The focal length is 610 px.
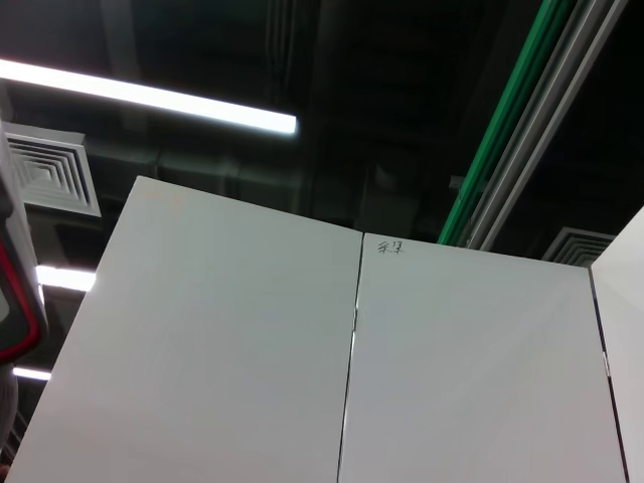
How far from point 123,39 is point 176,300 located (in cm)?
209.2

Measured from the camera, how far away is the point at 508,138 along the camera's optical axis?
2091 millimetres

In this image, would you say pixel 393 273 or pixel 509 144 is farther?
pixel 509 144

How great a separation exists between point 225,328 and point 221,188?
2.029 meters

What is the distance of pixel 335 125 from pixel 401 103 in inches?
11.73

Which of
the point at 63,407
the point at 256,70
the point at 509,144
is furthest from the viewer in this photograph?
the point at 256,70

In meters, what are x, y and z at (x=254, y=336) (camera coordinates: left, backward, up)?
(0.104, -0.847, -0.130)

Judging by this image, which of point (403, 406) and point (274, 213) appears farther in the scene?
point (274, 213)

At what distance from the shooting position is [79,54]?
8.744 feet

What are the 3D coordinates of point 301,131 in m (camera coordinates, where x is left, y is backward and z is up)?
(0.118, -2.631, 0.484)

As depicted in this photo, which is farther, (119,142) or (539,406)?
(119,142)

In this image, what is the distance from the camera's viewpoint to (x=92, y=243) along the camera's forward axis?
3.205 m

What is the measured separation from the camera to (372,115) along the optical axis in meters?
2.530

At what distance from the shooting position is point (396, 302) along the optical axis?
919mm

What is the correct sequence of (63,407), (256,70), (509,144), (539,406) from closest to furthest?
(63,407), (539,406), (509,144), (256,70)

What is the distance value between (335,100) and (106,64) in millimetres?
1019

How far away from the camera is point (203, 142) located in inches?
105.56

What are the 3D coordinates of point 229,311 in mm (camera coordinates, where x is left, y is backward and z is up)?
(139, -860, -96)

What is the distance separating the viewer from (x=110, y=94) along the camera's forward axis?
2443 millimetres

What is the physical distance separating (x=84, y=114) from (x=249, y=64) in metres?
0.748

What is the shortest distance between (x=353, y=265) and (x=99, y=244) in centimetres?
257.9

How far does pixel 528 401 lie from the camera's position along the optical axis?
34.07 inches

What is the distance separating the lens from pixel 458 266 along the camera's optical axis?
97.6 cm
